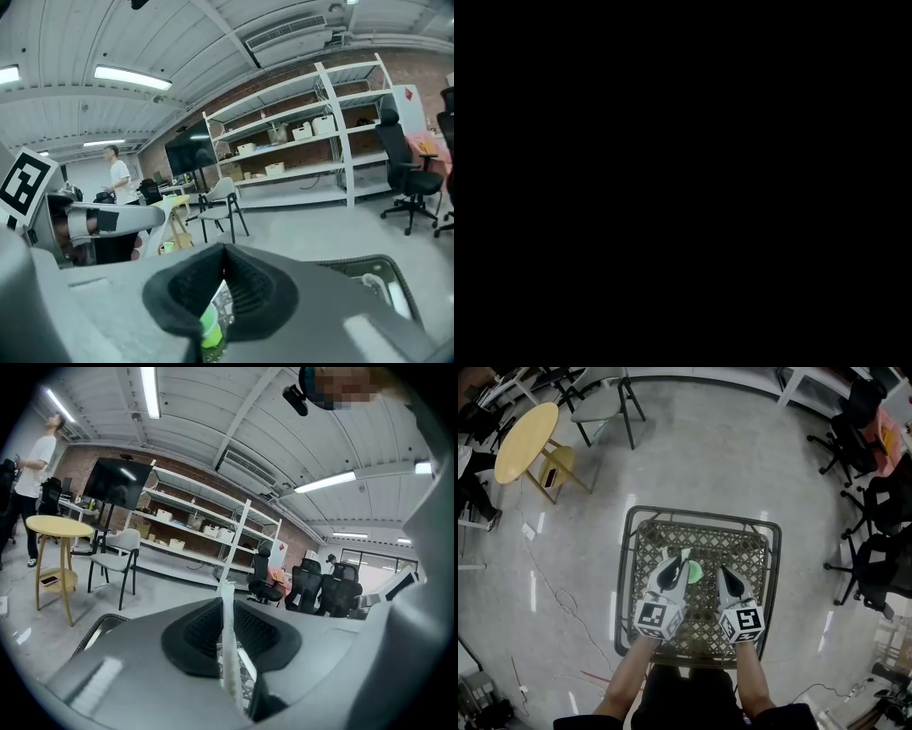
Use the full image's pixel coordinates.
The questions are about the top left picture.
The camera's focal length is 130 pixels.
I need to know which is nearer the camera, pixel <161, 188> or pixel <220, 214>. pixel <220, 214>
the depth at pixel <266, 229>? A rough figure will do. 1.6 m
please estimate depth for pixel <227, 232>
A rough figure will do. 1.7 m
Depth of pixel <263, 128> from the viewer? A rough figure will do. 2.1 m
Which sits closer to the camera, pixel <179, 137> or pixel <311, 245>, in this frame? pixel <311, 245>
